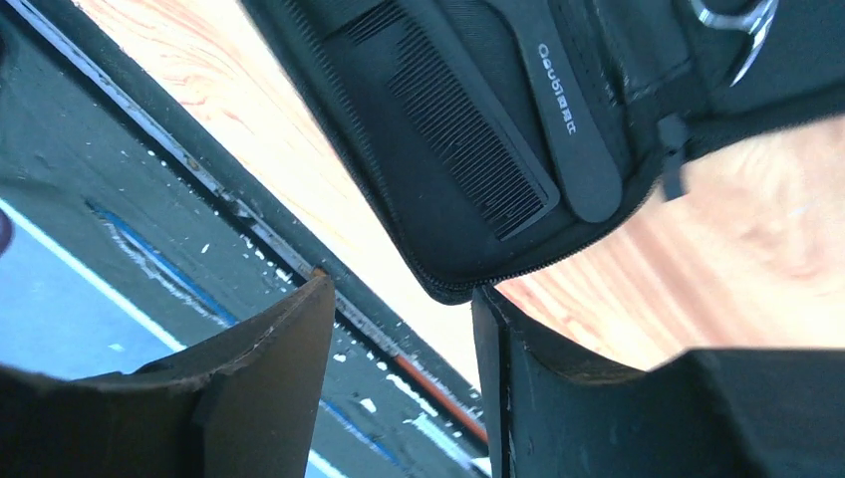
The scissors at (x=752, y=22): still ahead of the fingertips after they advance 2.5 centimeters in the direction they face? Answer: Yep.
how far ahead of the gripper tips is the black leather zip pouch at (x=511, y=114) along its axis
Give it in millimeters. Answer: 57 millimeters along the approach axis.
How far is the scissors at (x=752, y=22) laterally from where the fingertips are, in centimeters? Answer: Around 11.5 centimeters to the right.
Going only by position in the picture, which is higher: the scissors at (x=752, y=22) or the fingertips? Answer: In the picture, the scissors at (x=752, y=22) appears higher than the fingertips.
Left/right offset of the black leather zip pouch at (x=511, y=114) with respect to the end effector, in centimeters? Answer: Approximately 4.1 centimeters to the right.
